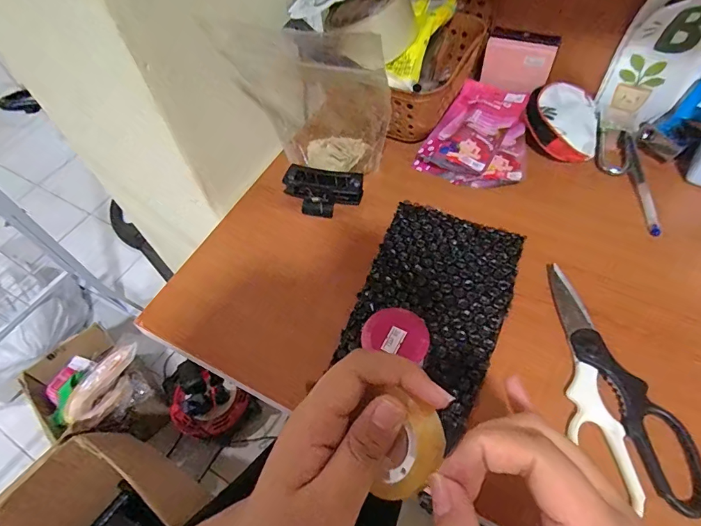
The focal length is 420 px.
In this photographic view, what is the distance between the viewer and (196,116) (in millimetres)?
384

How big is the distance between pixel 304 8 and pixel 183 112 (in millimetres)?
144

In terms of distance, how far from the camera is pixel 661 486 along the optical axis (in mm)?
285

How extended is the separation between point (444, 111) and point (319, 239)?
0.667ft

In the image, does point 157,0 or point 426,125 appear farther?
point 426,125

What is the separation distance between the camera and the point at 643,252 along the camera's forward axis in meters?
0.400

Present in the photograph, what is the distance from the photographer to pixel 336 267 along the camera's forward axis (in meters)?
0.412

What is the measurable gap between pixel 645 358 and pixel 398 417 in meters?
0.274

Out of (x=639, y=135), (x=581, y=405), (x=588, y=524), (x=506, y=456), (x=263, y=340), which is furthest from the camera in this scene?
(x=639, y=135)

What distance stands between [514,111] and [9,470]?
1.294 m

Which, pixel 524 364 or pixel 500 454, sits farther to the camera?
pixel 524 364

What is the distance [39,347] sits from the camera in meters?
1.002

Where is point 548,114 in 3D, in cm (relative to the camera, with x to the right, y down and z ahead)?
(21.0, -15.8, 44.7)

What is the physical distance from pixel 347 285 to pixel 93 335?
0.829m

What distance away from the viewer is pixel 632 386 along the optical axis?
321 millimetres

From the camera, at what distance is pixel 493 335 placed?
358 mm

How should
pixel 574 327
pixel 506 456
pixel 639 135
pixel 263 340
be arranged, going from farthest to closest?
pixel 639 135 → pixel 263 340 → pixel 574 327 → pixel 506 456

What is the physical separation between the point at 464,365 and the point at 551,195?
216 millimetres

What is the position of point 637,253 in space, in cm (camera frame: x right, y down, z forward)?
(27.3, -0.9, 40.0)

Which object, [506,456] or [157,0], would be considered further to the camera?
[157,0]

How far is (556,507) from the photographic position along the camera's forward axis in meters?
0.152

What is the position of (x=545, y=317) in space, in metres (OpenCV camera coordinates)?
(0.168, 0.047, 0.363)

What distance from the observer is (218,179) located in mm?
433
